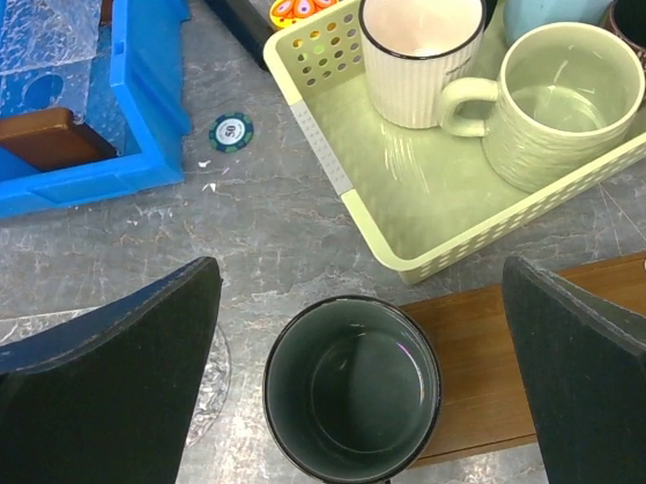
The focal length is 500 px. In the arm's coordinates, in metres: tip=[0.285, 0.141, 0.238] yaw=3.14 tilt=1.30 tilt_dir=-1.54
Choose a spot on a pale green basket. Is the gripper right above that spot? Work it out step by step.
Pale green basket: pixel (430, 202)
Spot straight below the gripper: (398, 352)
Gap right in the picture ~ 0.028 m
Gap up in the picture ~ 0.118 m
Picture right, in the arm's axes = (cos(yaw), sin(yaw)) = (cos(3.14), sin(3.14)) = (-1.000, 0.002)
Picture up, in the arm's axes = (-sin(yaw), cos(yaw)) = (-0.002, -1.000)
Move = gap right * picture right + gap up * picture up = 0.028 * (-1.000, 0.002) + 0.118 * (-0.002, -1.000) = (-0.028, -0.118) m
Goal = tip + move = (0.285, 0.141) + (-0.028, -0.118) = (0.257, 0.023) m
Distance to move = sqrt((-0.028)**2 + (-0.118)**2) = 0.121 m
Lined up (within 0.02 m)? 0.121 >= 0.02, so no
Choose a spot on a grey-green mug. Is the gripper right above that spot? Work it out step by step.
Grey-green mug: pixel (566, 91)
Spot straight below the gripper: (398, 352)
Gap right in the picture ~ 0.139 m
Gap up in the picture ~ 0.196 m
Picture right, in the arm's axes = (cos(yaw), sin(yaw)) = (cos(3.14), sin(3.14)) = (-1.000, 0.002)
Picture up, in the arm's axes = (-sin(yaw), cos(yaw)) = (-0.002, -1.000)
Move = gap right * picture right + gap up * picture up = 0.139 * (-1.000, 0.002) + 0.196 * (-0.002, -1.000) = (-0.139, -0.196) m
Goal = tip + move = (0.285, 0.141) + (-0.139, -0.196) = (0.146, -0.055) m
Distance to move = sqrt((-0.139)**2 + (-0.196)**2) = 0.240 m
Lined up (within 0.02 m)? 0.240 >= 0.02, so no
